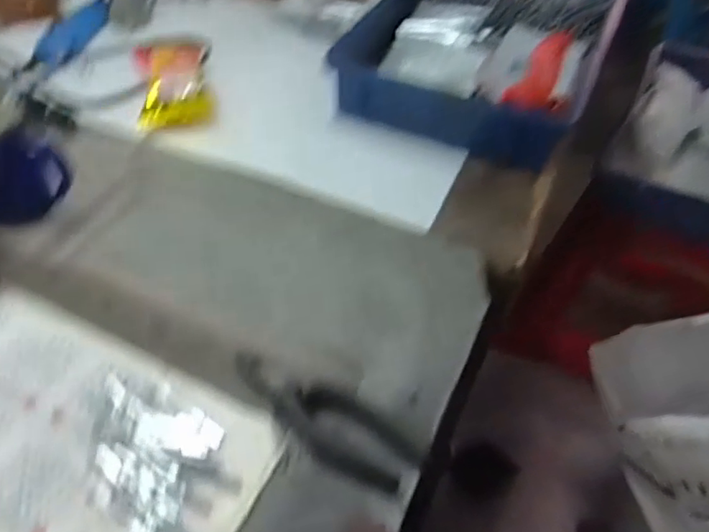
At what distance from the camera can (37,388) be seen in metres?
0.43

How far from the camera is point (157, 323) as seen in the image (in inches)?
19.00

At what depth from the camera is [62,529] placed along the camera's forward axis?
0.36 meters

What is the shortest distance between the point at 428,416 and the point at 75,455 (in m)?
0.26

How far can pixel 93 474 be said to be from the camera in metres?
0.39

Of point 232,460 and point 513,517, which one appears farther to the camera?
point 513,517

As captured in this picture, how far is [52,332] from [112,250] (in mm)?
108

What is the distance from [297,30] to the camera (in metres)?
0.91

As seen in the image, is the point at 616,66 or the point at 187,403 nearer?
the point at 187,403

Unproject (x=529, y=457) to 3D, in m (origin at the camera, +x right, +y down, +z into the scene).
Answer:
(0.279, 0.311, 0.953)

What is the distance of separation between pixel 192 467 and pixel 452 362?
8.66 inches

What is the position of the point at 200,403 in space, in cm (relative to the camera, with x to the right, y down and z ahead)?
(-11.9, 10.7, 43.2)

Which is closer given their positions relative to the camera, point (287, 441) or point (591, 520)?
point (287, 441)

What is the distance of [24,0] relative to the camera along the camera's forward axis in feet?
2.81

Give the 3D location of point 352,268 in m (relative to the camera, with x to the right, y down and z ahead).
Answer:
(-0.004, 0.002, 0.563)

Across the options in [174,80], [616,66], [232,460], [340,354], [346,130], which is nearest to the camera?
[232,460]

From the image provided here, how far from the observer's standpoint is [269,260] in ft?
1.85

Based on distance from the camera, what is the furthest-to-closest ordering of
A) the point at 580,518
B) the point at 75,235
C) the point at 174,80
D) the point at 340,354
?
the point at 580,518 > the point at 174,80 > the point at 75,235 > the point at 340,354

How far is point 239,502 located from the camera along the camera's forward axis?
1.260 feet

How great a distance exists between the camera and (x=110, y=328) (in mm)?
475

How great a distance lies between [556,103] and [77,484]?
626mm

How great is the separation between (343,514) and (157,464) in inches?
5.21

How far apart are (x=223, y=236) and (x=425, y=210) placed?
0.28 meters
